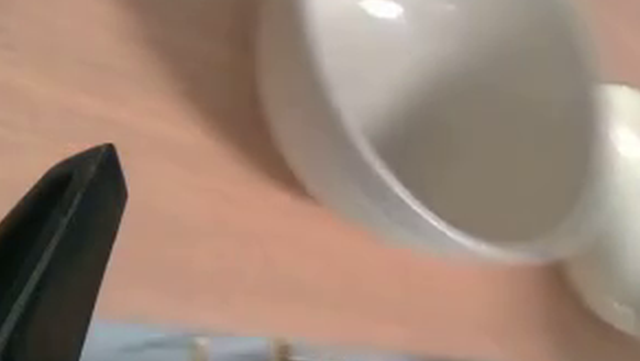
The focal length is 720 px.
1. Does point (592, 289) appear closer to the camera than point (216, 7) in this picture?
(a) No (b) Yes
a
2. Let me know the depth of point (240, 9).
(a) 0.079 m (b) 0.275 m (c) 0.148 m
b
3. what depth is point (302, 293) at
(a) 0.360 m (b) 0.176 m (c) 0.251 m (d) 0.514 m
c
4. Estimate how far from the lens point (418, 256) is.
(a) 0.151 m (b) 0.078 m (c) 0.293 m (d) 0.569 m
c
